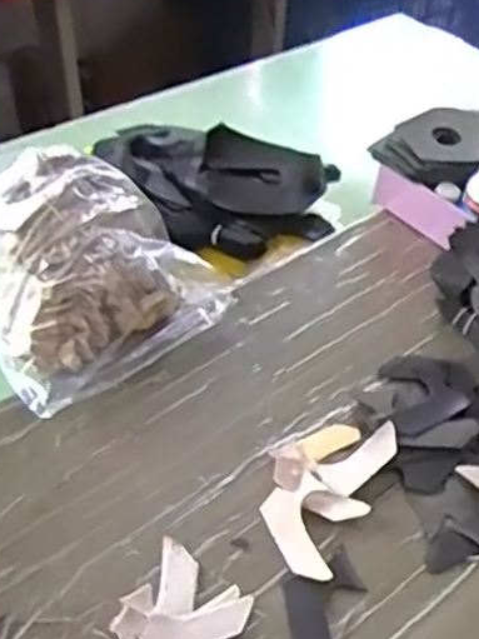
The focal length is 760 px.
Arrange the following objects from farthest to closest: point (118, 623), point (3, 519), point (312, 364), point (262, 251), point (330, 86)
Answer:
1. point (330, 86)
2. point (262, 251)
3. point (312, 364)
4. point (3, 519)
5. point (118, 623)

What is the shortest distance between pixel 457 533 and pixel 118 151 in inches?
26.84

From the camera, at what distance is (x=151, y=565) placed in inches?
23.26

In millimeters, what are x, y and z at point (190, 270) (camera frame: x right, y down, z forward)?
(-51, -51, 803)

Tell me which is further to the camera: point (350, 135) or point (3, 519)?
point (350, 135)

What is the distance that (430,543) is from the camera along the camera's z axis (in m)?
0.625

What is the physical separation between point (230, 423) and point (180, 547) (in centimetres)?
13.8

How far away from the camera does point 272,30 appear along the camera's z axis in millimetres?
2327

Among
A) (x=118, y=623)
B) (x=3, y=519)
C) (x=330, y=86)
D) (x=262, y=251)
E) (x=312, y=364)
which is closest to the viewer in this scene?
(x=118, y=623)

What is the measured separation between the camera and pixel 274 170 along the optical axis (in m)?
1.039

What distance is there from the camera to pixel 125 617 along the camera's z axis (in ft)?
1.793

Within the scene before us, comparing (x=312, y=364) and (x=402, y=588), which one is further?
(x=312, y=364)

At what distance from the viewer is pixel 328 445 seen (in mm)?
690

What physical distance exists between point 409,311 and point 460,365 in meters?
0.095

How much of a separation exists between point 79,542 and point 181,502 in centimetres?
9.0

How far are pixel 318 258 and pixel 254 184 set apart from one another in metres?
0.179

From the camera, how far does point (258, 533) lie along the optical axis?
2.042 ft

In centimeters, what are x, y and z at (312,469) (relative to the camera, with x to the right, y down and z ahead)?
(6.5, 13.3, 66.6)

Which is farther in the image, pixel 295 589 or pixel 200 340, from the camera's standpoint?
pixel 200 340

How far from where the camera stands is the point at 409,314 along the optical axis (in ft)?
2.725

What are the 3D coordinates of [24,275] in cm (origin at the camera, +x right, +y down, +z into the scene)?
(-20.7, -4.2, 74.0)

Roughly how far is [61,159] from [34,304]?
182mm

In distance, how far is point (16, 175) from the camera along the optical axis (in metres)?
0.833
